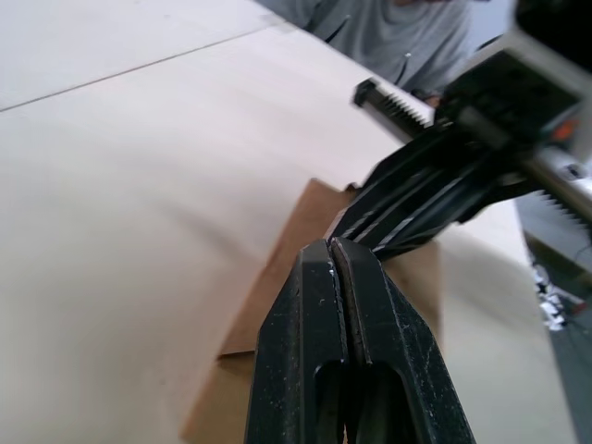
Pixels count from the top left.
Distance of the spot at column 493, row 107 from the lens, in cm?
12.0
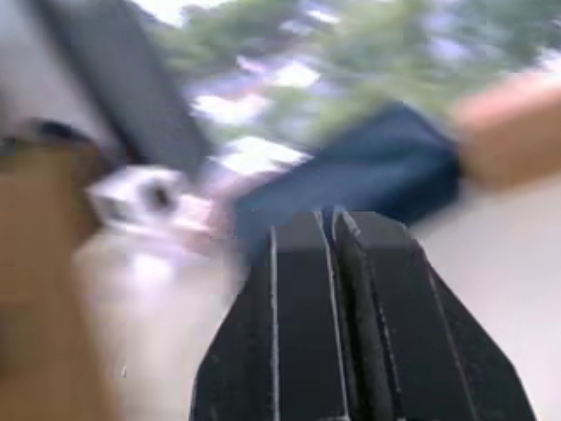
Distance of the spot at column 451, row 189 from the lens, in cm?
55.5
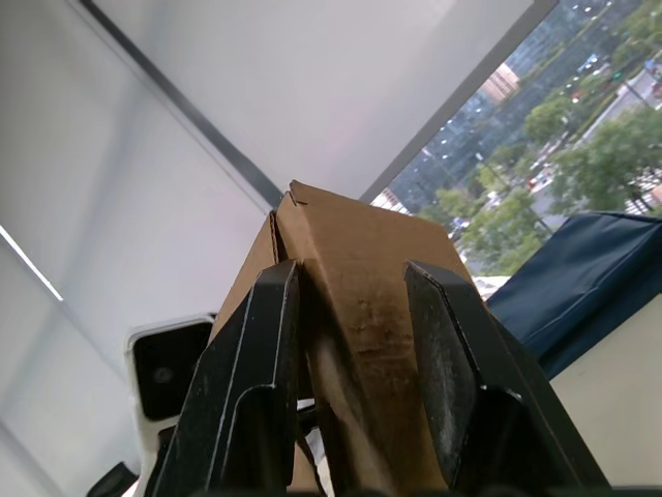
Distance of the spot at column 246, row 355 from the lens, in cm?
6.4
